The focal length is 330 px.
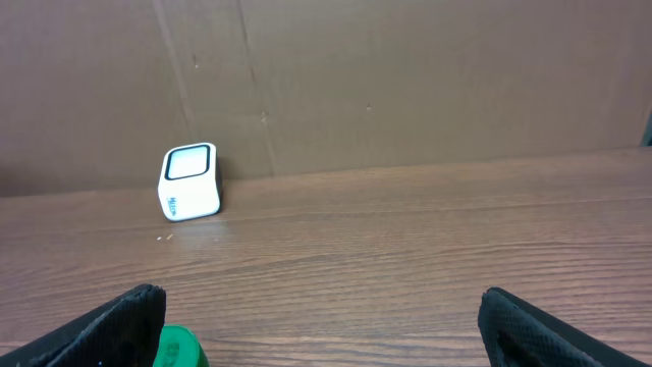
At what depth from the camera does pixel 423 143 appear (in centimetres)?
60.0

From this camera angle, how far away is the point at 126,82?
0.603 m

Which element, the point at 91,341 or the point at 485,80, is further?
the point at 485,80

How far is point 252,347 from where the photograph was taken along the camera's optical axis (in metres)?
0.300

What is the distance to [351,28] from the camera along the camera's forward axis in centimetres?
52.8

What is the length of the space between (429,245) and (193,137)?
47.8cm

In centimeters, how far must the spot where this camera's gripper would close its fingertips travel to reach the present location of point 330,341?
22.9

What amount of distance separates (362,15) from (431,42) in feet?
0.388

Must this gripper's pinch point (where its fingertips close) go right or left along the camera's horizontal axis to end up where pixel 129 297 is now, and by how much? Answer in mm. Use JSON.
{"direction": "left", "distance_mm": 48}

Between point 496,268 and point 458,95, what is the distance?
0.319 m

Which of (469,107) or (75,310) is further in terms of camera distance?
(469,107)

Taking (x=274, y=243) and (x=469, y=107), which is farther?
(x=469, y=107)

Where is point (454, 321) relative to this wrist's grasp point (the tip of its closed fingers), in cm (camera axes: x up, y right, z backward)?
(-9.1, 12.0, -20.3)

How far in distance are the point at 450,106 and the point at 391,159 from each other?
0.449ft

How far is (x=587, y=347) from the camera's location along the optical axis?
0.061 meters

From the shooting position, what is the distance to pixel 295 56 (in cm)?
55.4

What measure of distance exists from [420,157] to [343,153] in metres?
0.142

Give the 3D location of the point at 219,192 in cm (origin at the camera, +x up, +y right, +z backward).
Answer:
(-1.6, -17.2, -54.8)

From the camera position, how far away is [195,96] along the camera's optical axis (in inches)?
23.72

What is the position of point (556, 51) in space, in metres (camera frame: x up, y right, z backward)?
(0.206, 0.368, -0.515)

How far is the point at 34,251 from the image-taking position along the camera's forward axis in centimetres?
50.1

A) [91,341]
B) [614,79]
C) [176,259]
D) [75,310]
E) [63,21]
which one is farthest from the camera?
[63,21]

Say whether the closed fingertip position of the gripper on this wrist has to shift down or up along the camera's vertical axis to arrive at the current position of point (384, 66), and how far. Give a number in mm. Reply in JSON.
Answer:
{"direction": "up", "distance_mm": 227}

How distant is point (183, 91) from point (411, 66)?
404mm

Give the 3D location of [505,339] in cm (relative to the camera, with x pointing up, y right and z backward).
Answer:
(-3.9, 4.5, -8.1)

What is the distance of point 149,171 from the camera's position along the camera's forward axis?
68.5 cm

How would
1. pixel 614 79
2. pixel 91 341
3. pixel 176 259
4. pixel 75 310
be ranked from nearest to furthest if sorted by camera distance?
pixel 91 341
pixel 75 310
pixel 176 259
pixel 614 79
